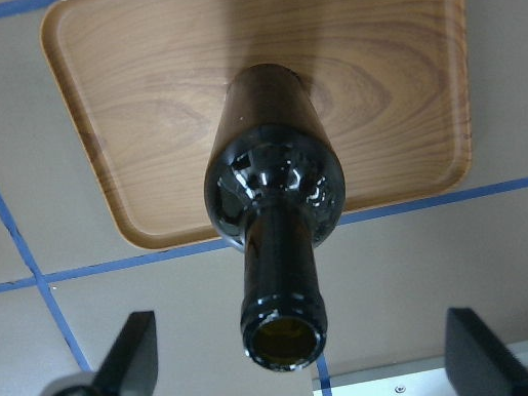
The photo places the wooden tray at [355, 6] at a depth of 35 centimetres.
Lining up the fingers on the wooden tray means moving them 6 centimetres right and 14 centimetres up.
